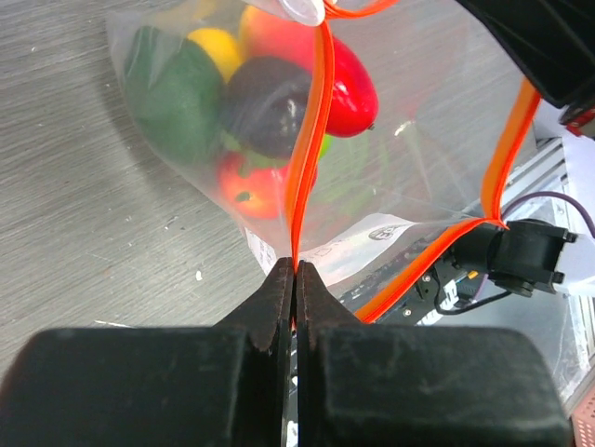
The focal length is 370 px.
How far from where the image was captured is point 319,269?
0.425 m

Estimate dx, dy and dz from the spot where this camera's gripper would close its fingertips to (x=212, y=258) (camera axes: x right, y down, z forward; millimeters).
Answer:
(-84, 16, 217)

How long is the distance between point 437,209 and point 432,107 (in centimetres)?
14.1

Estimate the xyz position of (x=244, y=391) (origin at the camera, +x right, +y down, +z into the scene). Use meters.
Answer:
(-0.006, 0.018, 0.040)

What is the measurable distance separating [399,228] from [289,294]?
404 mm

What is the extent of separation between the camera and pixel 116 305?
32.9 cm

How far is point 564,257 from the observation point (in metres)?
0.397

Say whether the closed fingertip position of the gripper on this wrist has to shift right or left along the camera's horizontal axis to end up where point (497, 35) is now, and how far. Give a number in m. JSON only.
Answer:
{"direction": "right", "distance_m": 0.092}

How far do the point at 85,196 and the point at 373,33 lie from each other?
0.358 meters

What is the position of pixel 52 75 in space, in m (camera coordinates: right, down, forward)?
(-0.195, -0.118, 0.286)

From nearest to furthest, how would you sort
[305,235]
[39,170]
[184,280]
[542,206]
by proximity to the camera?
[39,170] < [184,280] < [305,235] < [542,206]

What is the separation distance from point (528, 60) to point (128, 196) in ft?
1.000

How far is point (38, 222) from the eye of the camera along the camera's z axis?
293 mm

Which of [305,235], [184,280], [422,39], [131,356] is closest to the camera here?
[131,356]

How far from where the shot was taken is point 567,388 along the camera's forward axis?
0.777m

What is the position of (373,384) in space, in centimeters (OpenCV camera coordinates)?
(0.7, 1.4, 3.1)

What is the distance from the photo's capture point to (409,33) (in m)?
0.456

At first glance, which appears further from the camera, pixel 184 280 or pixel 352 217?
pixel 352 217

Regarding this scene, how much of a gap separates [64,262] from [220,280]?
0.457ft

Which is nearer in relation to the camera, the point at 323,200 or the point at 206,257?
the point at 206,257

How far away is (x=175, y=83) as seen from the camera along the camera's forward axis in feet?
1.011

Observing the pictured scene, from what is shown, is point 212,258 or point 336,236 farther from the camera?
point 336,236

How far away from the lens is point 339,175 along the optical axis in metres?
0.430

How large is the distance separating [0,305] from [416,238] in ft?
1.506

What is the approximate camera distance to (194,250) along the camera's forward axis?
1.173ft

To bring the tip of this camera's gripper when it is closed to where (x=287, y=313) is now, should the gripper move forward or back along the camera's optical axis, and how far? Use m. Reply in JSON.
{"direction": "back", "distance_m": 0.059}

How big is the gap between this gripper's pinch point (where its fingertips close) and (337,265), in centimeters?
29.7
